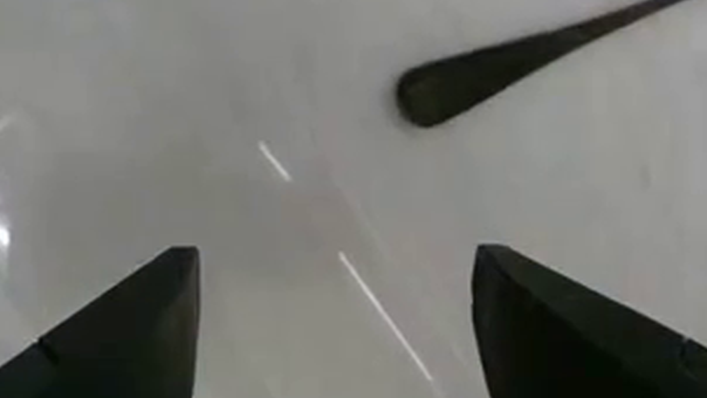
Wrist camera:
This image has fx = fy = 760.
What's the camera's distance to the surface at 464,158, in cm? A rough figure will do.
26 centimetres.
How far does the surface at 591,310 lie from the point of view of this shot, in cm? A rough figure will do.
9 centimetres.
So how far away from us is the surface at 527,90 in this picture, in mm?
261 millimetres.
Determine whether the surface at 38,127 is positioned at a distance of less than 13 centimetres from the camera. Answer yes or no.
No.
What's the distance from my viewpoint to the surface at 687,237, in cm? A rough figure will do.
28 centimetres.
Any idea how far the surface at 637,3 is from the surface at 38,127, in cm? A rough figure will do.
20 centimetres.
